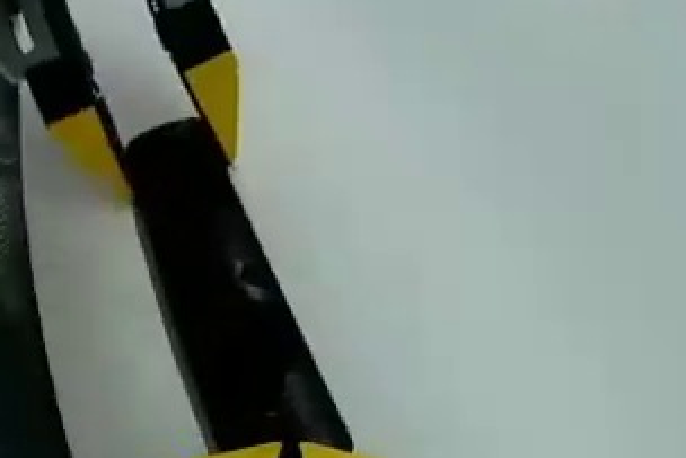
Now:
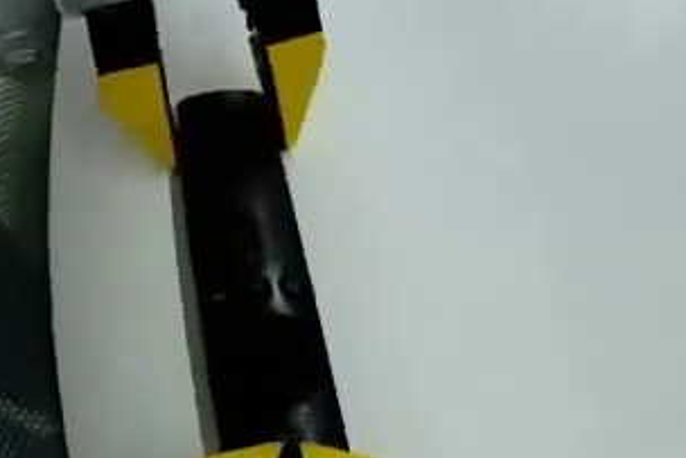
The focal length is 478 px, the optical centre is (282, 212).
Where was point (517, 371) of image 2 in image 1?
[508, 325]
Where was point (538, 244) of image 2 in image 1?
[503, 199]
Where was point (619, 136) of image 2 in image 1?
[568, 79]
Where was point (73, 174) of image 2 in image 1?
[51, 233]
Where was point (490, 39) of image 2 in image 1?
[421, 23]
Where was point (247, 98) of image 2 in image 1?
[190, 124]
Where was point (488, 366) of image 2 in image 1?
[475, 327]
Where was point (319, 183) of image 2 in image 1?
[275, 196]
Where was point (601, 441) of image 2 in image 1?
[617, 376]
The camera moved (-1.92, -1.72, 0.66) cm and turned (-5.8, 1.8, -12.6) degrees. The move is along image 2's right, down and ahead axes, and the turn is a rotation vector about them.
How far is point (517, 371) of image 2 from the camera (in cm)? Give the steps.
In image 1: (508, 325)
Lens distortion: too large to triangulate
Depth by eye ≈ 14.9 cm
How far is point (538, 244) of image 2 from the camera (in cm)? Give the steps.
In image 1: (503, 199)
Lens distortion: too large to triangulate
Depth by eye ≈ 17.3 cm
